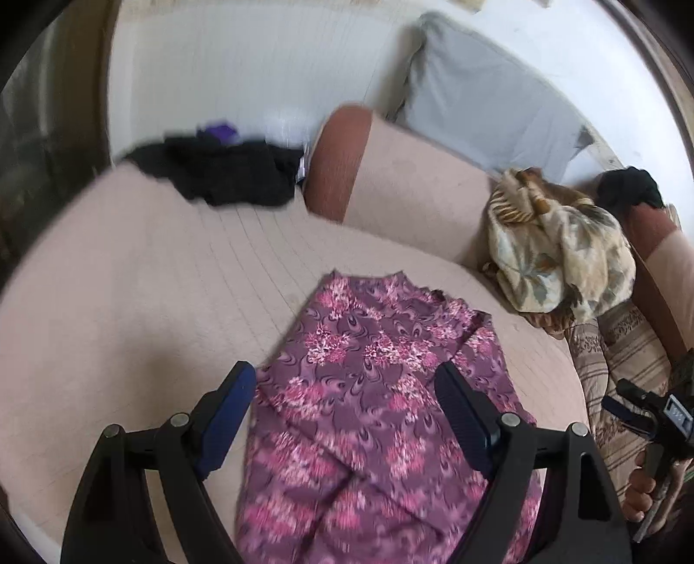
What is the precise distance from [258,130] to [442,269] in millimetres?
704

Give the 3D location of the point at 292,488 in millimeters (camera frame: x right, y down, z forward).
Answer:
(-52, 189, 200)

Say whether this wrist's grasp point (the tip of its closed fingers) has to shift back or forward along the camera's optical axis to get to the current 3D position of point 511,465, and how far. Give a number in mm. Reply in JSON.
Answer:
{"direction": "back", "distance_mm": 83}

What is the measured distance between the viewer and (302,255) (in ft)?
1.43

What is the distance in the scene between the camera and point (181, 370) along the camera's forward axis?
0.811 feet

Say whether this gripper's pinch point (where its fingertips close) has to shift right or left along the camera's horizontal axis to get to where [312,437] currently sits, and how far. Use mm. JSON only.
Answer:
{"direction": "left", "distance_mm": 34}

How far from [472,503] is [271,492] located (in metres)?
0.24

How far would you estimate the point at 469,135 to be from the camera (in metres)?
0.56

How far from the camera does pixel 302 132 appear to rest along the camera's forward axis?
0.72 metres

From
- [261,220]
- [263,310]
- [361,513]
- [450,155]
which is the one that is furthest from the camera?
[450,155]

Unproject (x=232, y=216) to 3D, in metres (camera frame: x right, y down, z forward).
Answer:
(-0.204, -0.132, 0.434)

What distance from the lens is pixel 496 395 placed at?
35.3cm

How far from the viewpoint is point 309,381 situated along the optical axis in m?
0.28

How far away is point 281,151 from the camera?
1.644 ft

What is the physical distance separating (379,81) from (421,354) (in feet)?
2.41

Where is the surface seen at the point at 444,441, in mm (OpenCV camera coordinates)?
(117, 179, 264)

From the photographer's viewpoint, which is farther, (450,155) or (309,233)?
(450,155)

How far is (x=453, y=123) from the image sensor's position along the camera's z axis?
1.802ft

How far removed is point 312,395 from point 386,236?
42.9 cm

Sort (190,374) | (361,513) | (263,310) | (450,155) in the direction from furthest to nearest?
(450,155)
(263,310)
(190,374)
(361,513)

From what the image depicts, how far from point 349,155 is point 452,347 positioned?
1.418 feet

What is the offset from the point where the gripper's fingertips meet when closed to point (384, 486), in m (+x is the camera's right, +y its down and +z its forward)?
(0.038, 0.158, 0.077)

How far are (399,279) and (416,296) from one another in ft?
0.14

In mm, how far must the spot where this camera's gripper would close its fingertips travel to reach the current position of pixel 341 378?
183

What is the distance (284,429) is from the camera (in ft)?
0.81

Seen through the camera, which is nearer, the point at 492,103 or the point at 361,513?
the point at 361,513

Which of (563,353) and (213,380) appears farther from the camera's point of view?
(563,353)
